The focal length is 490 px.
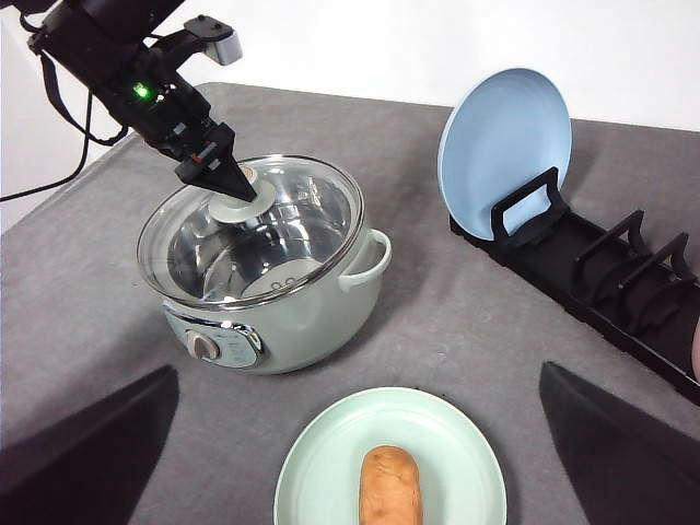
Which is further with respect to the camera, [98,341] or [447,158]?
[98,341]

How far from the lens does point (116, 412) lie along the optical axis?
9.8 centimetres

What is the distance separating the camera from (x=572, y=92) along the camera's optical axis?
2.536ft

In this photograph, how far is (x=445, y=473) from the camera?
17.73 inches

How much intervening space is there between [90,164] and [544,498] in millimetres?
943

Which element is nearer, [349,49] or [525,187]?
[525,187]

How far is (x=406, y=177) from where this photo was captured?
0.765 metres

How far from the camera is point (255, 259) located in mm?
629

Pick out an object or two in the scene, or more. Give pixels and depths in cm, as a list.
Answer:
- potato (391, 483): 40.7 cm
- plate (318, 471): 46.9 cm
- black dish rack (596, 279): 54.8 cm

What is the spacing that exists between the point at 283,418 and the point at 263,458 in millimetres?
45

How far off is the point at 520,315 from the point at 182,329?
365 millimetres

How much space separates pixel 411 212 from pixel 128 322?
41.1 centimetres

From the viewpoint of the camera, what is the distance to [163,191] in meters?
0.851

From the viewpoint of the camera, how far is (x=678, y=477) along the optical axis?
77 mm

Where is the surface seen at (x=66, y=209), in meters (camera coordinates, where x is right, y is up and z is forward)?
(-0.510, 0.090, 0.866)

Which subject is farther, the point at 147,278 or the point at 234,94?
the point at 234,94

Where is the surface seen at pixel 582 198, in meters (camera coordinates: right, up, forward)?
(0.299, 0.084, 0.666)

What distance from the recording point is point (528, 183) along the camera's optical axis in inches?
23.30
